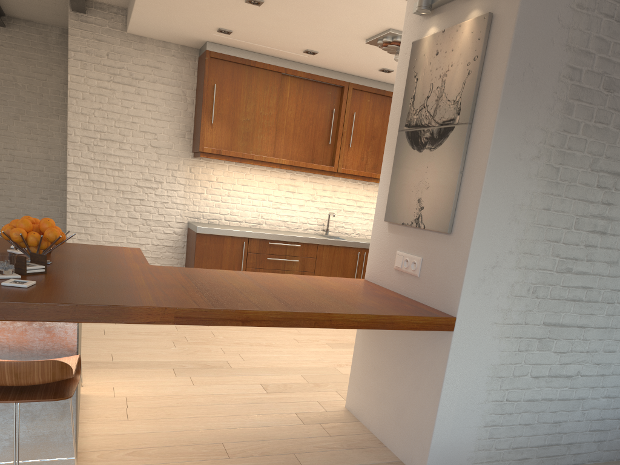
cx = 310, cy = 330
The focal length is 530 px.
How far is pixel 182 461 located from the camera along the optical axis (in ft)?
8.98

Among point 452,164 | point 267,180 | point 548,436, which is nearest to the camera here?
point 452,164

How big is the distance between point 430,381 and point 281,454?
915 millimetres

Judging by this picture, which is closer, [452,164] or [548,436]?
[452,164]

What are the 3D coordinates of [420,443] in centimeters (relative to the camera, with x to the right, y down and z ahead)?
(60, 61, 288)

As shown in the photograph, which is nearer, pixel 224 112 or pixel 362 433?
pixel 362 433

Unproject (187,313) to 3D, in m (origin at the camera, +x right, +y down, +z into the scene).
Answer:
(-0.49, -0.07, 2.12)

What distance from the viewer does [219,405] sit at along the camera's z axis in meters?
3.48

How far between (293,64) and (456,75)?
3.80m

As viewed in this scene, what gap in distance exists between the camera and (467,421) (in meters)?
2.85

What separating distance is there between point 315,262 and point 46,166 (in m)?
3.83

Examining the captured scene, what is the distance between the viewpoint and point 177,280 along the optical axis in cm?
265

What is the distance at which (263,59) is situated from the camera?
5760 millimetres

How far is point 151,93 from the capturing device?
5830mm

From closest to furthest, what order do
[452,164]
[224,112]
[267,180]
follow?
[452,164], [224,112], [267,180]

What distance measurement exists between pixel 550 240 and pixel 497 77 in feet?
2.76

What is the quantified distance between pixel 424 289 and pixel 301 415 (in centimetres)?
121

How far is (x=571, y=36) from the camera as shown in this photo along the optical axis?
7.91 ft

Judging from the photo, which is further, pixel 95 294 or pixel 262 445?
pixel 262 445

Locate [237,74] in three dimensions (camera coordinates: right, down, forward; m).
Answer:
(-0.78, -2.77, 5.70)

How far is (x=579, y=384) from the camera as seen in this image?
10.1 ft

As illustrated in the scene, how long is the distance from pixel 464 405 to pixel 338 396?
4.14 feet

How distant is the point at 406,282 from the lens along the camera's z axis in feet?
9.97
